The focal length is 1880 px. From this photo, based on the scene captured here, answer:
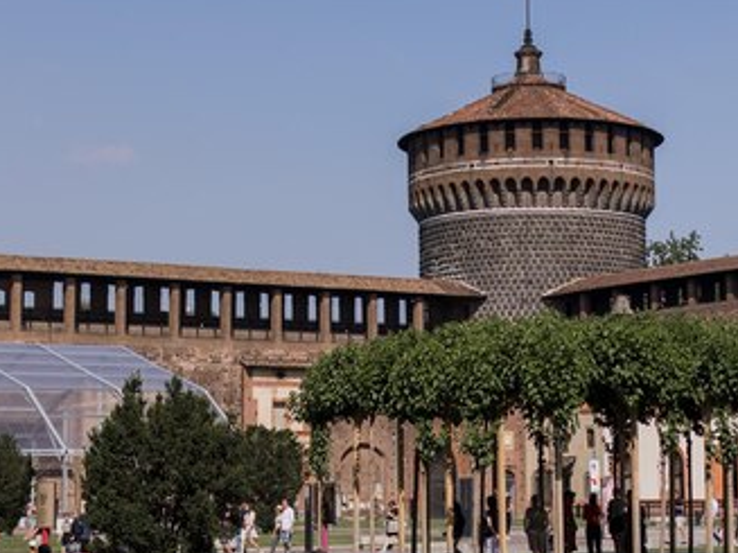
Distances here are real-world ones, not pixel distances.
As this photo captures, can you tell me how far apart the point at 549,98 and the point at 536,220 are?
5.32 meters

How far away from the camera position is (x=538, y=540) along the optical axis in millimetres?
30646

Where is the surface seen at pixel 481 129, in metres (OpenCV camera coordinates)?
(4.24, -5.51, 70.32)

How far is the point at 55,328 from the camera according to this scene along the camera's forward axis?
6105 cm

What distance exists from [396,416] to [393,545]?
15.1m

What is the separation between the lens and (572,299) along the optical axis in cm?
6981

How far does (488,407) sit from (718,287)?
38803 millimetres

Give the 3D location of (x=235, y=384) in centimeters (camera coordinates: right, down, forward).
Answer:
(-444, 361, 6307)

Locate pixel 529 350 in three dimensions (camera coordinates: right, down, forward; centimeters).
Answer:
(229, 106, 2675)

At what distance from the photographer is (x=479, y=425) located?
90.2 feet

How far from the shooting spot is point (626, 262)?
71.8m

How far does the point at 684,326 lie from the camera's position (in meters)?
28.9

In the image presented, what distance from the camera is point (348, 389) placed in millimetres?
30210

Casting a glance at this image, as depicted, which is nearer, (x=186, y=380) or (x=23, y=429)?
(x=23, y=429)

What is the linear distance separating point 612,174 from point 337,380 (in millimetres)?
41457

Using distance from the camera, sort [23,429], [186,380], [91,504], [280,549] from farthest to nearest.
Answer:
[186,380]
[23,429]
[280,549]
[91,504]

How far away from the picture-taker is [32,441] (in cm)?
4899

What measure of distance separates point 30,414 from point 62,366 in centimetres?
450

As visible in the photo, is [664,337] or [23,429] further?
[23,429]

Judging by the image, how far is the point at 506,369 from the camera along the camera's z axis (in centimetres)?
2691

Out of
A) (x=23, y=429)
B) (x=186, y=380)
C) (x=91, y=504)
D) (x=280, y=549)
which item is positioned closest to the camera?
(x=91, y=504)

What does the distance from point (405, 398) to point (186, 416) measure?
3766mm

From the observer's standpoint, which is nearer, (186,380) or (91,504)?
(91,504)
